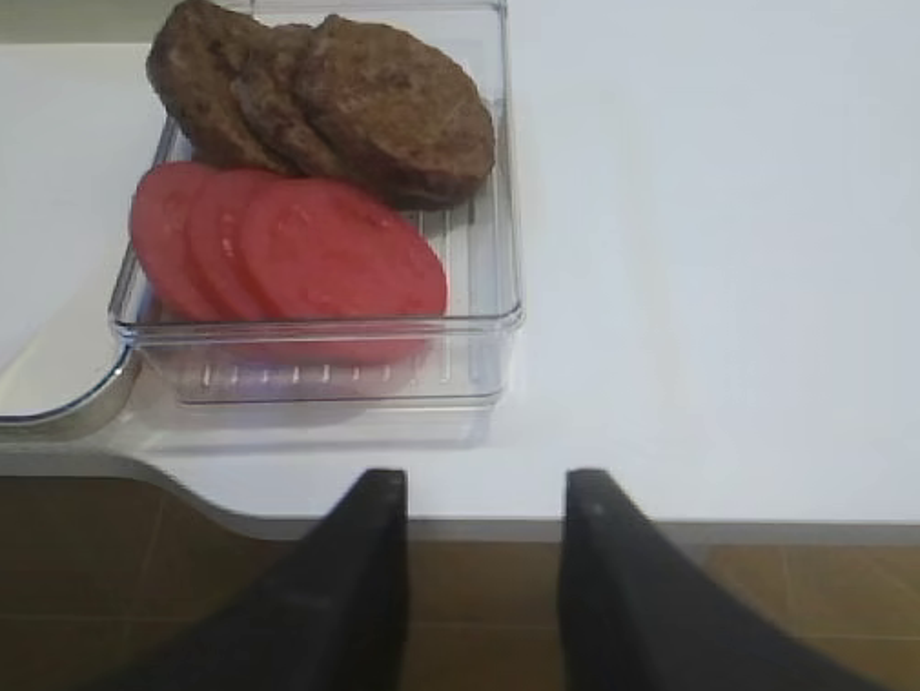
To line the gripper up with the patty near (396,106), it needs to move 35 millimetres to the left.
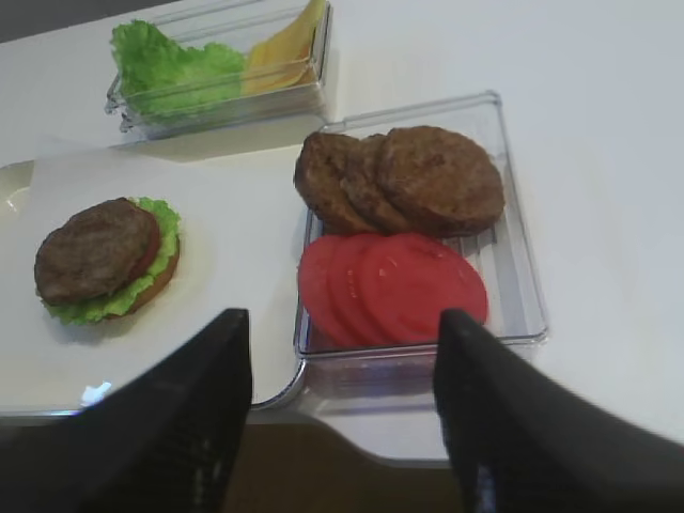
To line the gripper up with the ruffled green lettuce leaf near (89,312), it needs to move 179 millimetres to the left.
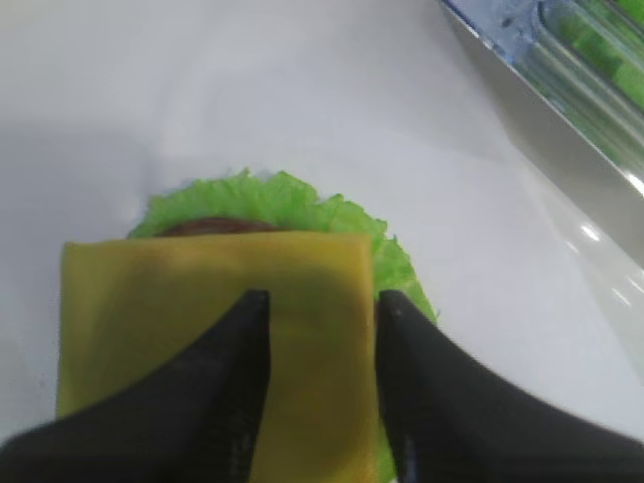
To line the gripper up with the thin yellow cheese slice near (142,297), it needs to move 48 millimetres to the left.
